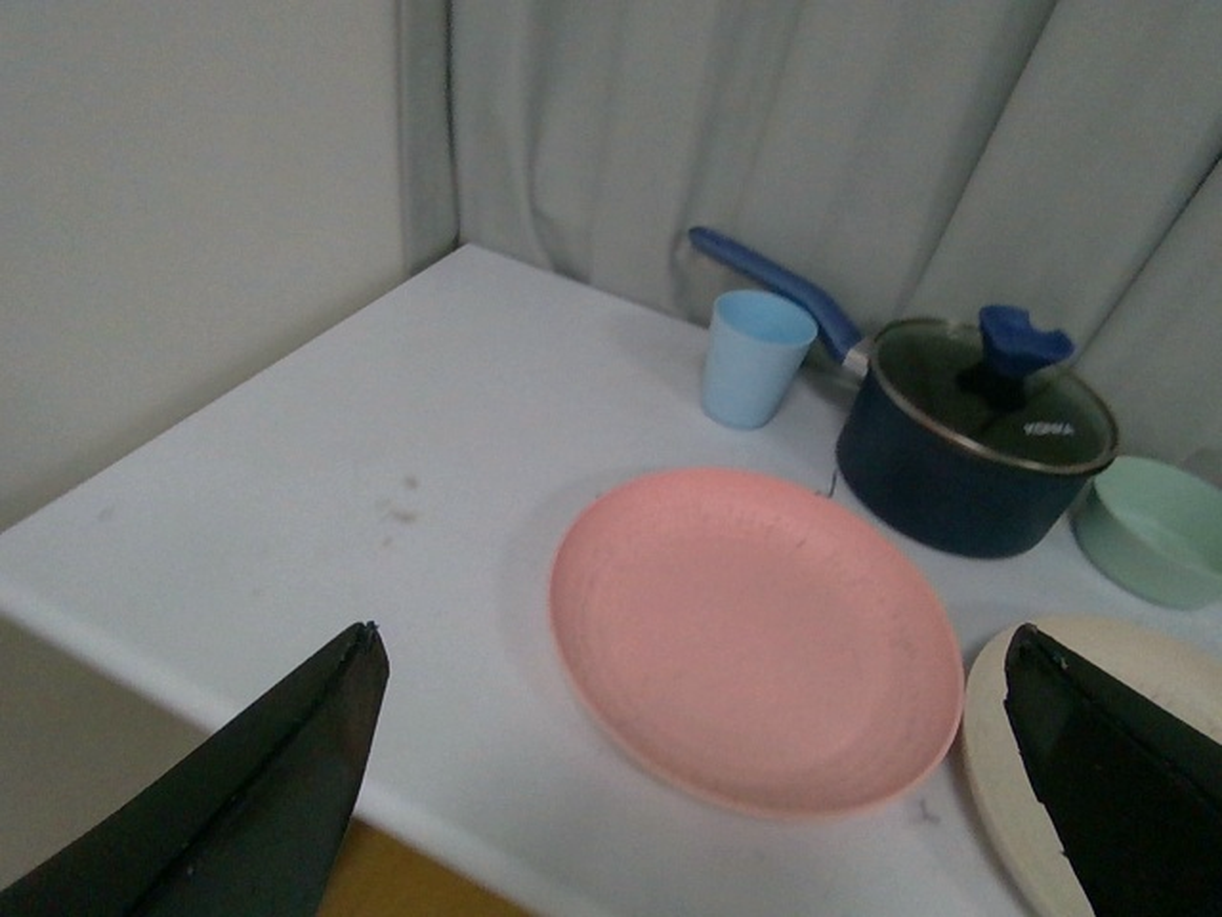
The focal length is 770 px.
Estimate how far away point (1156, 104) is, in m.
0.445
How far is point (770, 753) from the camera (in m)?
0.373
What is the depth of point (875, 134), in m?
0.516
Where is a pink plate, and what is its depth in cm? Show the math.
Position in the image: (749, 639)
Edges: (560, 546), (950, 741)
Size in pixels = sqrt((950 - 560)**2 + (741 - 546)**2) = 436 px
Actual size ~ 22.0 cm
Distance = focal length * actual size / size in pixels = 770 * 22.0 / 436 = 38.9 cm
